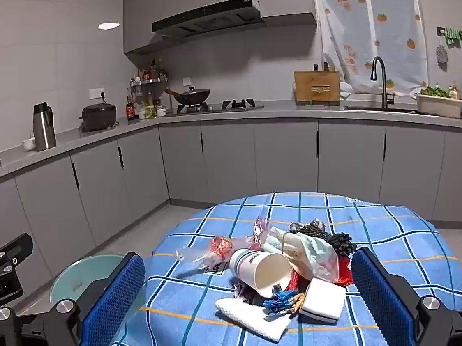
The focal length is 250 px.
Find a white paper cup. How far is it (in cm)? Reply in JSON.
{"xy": [260, 269], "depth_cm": 34.4}
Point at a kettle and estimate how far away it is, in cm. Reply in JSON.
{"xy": [43, 118], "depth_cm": 103.5}
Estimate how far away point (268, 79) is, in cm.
206.4
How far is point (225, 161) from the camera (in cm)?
184.0
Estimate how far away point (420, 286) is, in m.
0.329
